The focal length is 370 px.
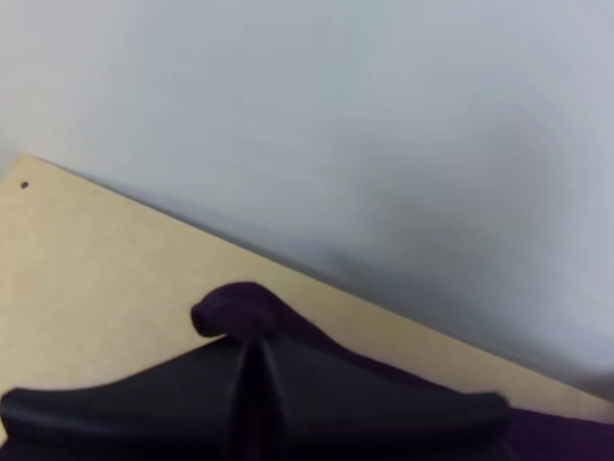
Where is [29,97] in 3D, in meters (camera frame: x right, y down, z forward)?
(-0.185, -0.095, 0.187)

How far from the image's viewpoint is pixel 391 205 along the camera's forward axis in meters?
0.21

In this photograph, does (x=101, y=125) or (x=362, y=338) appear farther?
(x=362, y=338)

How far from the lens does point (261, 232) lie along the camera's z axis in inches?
10.31

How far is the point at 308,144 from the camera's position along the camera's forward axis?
0.19 metres

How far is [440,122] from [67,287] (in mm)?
242

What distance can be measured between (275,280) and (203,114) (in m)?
0.12

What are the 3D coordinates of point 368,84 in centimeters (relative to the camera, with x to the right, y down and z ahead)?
(2.8, -6.2, 14.9)

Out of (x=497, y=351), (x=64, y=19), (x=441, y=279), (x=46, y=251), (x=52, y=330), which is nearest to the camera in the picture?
(x=64, y=19)

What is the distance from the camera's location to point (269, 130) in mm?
184

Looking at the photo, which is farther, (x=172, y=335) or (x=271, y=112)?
(x=172, y=335)

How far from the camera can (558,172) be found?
15.6cm

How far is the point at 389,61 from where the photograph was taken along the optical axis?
0.450 feet

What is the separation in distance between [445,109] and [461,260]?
4.76 inches

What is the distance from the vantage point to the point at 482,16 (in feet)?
0.36

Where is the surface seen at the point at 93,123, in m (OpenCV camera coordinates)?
(-0.134, -0.071, 0.200)

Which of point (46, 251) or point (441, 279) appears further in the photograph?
point (441, 279)

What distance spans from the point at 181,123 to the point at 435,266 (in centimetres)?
18.9

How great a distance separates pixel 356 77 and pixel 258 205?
0.12 meters

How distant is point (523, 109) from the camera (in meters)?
0.14

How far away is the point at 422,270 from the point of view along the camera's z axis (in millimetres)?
255

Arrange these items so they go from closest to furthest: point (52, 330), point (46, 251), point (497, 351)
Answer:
point (52, 330)
point (46, 251)
point (497, 351)

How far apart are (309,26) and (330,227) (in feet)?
0.45
